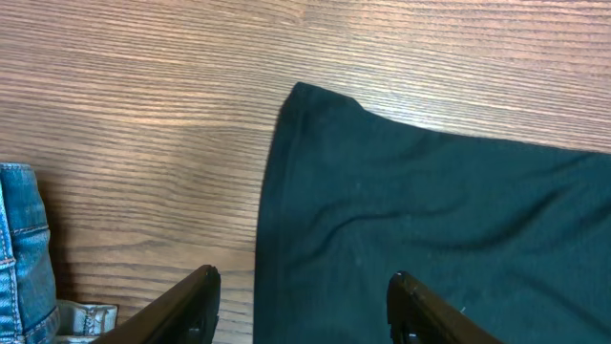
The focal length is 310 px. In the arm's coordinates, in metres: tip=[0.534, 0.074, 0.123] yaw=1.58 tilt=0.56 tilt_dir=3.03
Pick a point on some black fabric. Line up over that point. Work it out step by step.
Black fabric: at (478, 213)
Spot straight below the gripper: (291, 237)
Offset right in the picture ≈ 0.140 m
Offset up in the picture ≈ 0.018 m
Picture right, in the arm's axes = (cos(yaw), sin(yaw)) = (cos(1.58), sin(1.58)) = (-0.009, 1.000)
Picture up, in the arm's axes = (-sin(yaw), cos(yaw)) = (-1.000, -0.009)
Move = offset right × picture right + offset up × picture up = 0.140 × (-0.009, 1.000) + 0.018 × (-1.000, -0.009) = (-0.019, 0.140) m
Goal = tip + move = (0.534, 0.074) + (-0.019, 0.140) = (0.515, 0.214) m
Distance to move = √((-0.019)² + 0.140²) = 0.141 m
Lined up before moving (within 0.02 m)? 0.141 ≥ 0.02, so no
